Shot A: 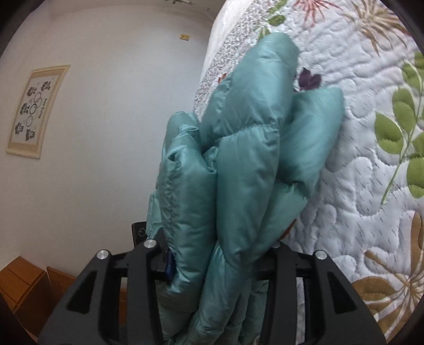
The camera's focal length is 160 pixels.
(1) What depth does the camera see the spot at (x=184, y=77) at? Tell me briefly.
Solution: Its depth is about 1219 mm.
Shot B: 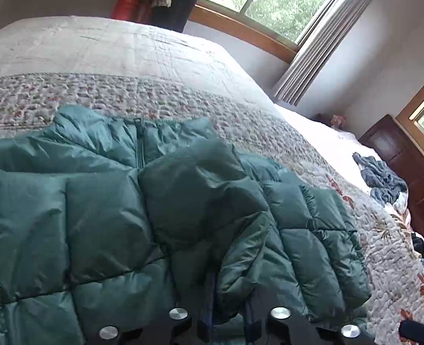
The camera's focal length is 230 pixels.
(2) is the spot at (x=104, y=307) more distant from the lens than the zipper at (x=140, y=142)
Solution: No
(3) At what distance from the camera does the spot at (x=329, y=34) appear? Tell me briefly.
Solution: Depth: 1586 mm.
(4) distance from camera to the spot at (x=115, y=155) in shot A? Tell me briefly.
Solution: Around 1065 mm.
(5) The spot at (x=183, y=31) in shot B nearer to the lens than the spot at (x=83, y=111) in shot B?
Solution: No
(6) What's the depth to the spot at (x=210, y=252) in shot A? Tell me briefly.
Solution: 80 mm from the camera.
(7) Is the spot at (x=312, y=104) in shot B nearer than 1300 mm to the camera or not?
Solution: No
